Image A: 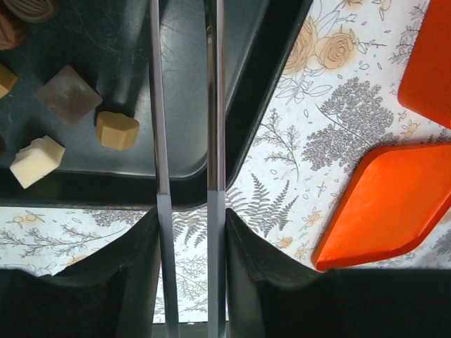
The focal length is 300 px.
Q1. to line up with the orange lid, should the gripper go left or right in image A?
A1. Right

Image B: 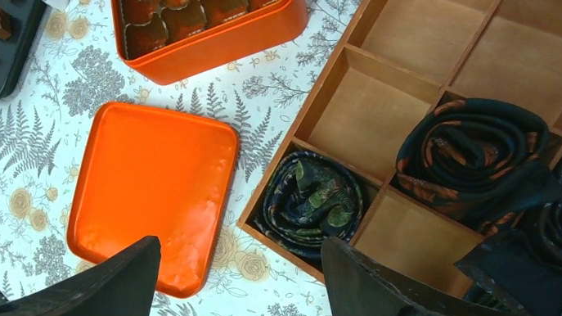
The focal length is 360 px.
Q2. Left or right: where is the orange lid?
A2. Left

